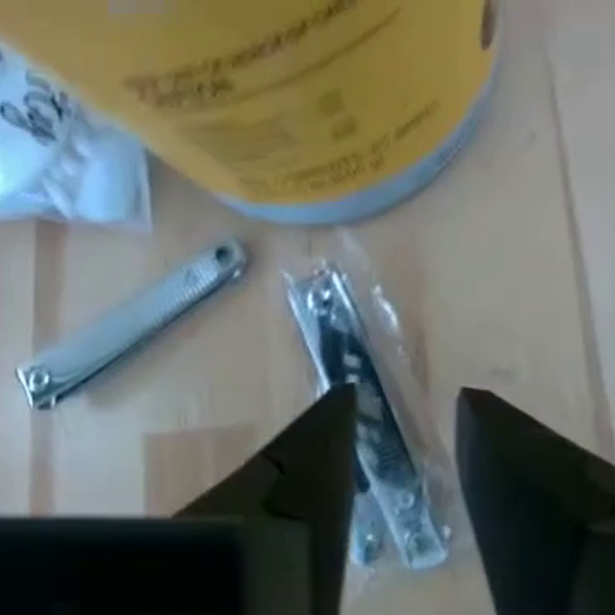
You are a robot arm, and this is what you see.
Would the silvery nail clipper @ <105, 342> remain out ahead of the end effector after it moves 0.08 m forward?
No

Sideways adjustment for the silvery nail clipper @ <105, 342>?
Left: 0.087 m

